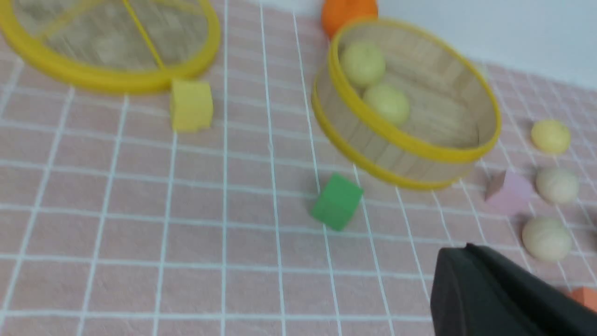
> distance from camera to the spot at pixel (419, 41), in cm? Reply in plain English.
Along the camera's viewing axis, the spot at pixel (419, 41) is 55.8 cm out.
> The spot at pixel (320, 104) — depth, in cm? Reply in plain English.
From the viewpoint of this photo, the spot at pixel (320, 104) is 48.1 cm away.
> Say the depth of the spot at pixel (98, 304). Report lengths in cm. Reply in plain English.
The spot at pixel (98, 304) has a depth from the camera of 29.5 cm.
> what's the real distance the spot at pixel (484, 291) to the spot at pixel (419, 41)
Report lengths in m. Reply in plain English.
Measured point to point, the spot at pixel (484, 291) and the spot at pixel (419, 41) are 0.518 m apart.
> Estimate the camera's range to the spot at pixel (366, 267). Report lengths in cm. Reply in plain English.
Seen from the camera, the spot at pixel (366, 267) lies at a depth of 39.4 cm.
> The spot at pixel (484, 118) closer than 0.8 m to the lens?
Yes
